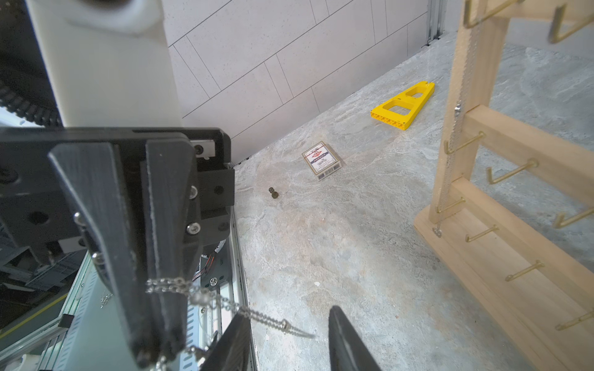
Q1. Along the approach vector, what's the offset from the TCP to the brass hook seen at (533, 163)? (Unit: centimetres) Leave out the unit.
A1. 8.3

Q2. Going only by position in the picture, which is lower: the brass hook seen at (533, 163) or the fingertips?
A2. the fingertips

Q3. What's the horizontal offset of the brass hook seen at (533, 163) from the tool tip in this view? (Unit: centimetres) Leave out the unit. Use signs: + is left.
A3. -17.5

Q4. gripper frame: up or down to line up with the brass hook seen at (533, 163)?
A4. up

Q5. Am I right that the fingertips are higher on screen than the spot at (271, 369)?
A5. yes

